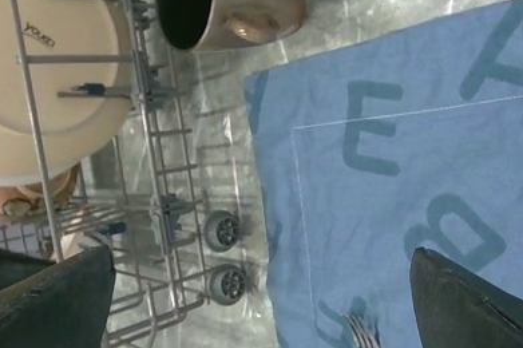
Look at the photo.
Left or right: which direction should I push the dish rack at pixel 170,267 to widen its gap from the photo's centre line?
left

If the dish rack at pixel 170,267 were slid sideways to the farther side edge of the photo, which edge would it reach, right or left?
right

